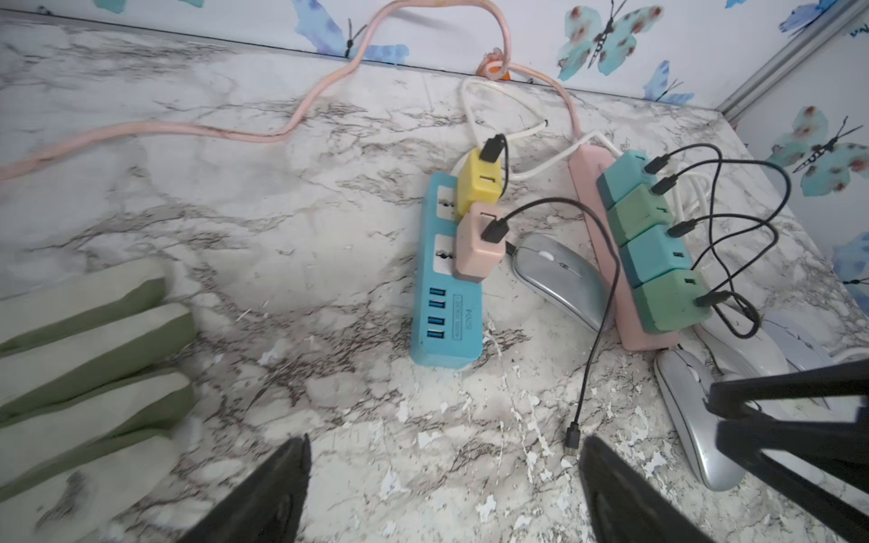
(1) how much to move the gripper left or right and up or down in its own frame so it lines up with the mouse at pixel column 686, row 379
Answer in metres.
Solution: right 0.226 m; down 0.116 m
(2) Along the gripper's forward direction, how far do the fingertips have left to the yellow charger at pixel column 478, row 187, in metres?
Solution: 0.169 m
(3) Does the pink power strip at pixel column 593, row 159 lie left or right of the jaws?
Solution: right
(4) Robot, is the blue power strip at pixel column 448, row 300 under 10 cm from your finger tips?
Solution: no
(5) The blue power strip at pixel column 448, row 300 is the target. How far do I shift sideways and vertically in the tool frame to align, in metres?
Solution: right 0.008 m; down 0.033 m
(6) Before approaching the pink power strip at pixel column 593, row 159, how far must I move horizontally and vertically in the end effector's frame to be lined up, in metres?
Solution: right 0.183 m; up 0.041 m
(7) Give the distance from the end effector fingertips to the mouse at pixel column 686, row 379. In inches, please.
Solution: 11.5 in
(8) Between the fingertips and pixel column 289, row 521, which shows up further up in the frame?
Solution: the fingertips
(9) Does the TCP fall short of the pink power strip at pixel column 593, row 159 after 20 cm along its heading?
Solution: yes
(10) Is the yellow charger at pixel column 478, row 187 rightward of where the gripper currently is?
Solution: yes
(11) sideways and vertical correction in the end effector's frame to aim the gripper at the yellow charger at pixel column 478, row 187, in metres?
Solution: right 0.030 m; up 0.041 m
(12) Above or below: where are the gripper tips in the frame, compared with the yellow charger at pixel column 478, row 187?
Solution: below
